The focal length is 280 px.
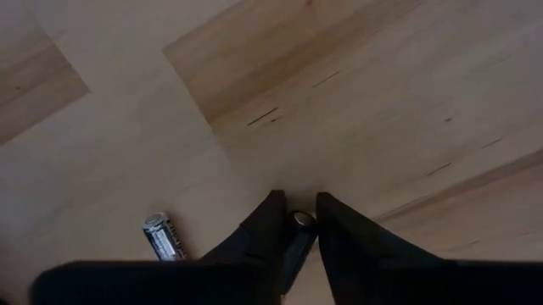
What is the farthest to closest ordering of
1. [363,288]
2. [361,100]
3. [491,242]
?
[491,242] → [361,100] → [363,288]

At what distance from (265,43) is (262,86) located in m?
0.013

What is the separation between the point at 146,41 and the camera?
8.1 cm

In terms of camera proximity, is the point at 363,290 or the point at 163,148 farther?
the point at 163,148

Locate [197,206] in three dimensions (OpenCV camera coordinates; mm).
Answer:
(-29, 19, 103)

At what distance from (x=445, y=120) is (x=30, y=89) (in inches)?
5.27

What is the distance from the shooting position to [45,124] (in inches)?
3.56

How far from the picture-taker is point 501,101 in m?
0.087

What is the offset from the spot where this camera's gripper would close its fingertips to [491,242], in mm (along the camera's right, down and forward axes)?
(78, 16, 0)

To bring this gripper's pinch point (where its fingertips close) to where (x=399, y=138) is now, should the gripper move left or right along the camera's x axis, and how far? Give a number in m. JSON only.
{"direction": "right", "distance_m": 0.032}

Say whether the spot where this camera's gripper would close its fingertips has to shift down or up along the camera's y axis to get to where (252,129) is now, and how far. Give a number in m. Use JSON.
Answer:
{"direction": "up", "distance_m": 0.028}

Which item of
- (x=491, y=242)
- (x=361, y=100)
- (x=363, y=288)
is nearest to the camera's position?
(x=363, y=288)

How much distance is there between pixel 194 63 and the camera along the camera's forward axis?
0.273 ft

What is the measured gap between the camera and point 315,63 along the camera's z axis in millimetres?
83

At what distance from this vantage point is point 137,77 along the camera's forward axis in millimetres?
85

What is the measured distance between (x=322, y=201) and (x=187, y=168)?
1.93 inches

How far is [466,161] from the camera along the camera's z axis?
0.096 m

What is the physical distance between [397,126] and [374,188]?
0.024 metres

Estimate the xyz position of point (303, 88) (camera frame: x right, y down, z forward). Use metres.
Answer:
(0.009, -0.021, 0.086)

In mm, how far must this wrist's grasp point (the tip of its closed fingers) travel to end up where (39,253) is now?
108

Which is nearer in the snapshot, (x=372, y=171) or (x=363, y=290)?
(x=363, y=290)

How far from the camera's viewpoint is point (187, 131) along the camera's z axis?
92 millimetres

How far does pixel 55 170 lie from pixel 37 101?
25mm

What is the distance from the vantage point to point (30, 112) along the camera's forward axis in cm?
8.9

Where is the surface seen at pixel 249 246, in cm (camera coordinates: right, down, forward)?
(-0.6, 2.1, 6.3)

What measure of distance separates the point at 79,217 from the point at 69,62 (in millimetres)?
58
